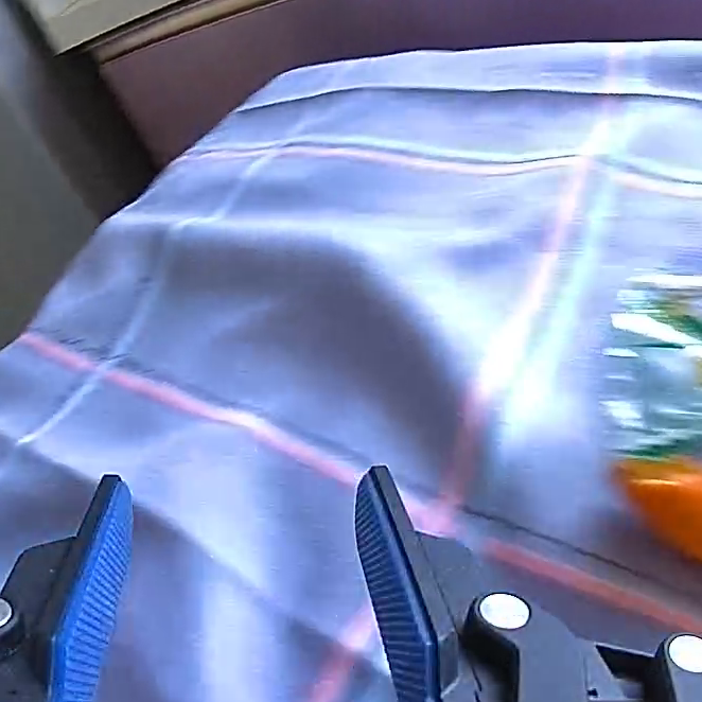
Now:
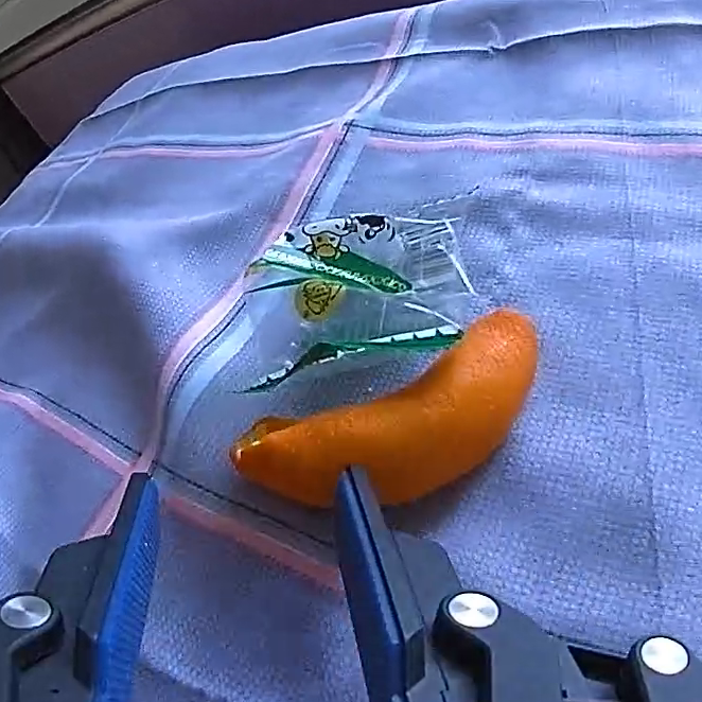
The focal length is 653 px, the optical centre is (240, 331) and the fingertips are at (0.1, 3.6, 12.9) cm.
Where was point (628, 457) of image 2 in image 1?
out of view
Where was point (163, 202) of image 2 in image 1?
[392, 212]
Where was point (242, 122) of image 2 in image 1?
[459, 136]
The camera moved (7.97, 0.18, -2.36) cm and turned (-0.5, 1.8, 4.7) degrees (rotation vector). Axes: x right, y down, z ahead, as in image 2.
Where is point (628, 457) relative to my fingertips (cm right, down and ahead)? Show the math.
Match in image 1: out of view, so can't triangulate
Depth ≈ 11.5 cm
Right of the camera ≈ 8.0 cm
Down from the camera ≈ 2.6 cm
From the fingertips = (right, down, depth) - fingertips = (8.0, 2.6, 11.5) - (0.1, 3.6, 12.9) = (7.9, -1.0, -1.4) cm
Would the fingertips close on that exact spot? no
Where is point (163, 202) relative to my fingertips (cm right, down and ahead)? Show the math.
Match in image 1: (392, 212)
Lens distortion: small
With the camera's turn undone = (392, 212) rotated by (0.5, -1.8, -4.7) degrees = (360, 196)
Shift in x = 360 - 163 = 197 px
Pixels from centre = 360 - 240 = 120 px
Depth = (focal length × move right - pixels from centre × move ahead) / shift = (653 × 7.97 - 120 × (-2.36)) / 197 = (5204.41 - (-283.2)) / 197 = 5487.61 / 197 = 27.9 cm
Right of the camera = (x - centre x) × depth / focal length = (163 - 240) × 27.9 / 653 = -3.3 cm
Down from the camera = (y - centre y) × depth / focal length = (202 - 331) × 27.9 / 653 = -5.5 cm
From the fingertips = (right, down, depth) - fingertips = (-3.3, -5.5, 27.9) - (0.1, 3.6, 12.9) = (-3.4, -9.1, 15.0) cm
Would the fingertips close on that exact spot? no
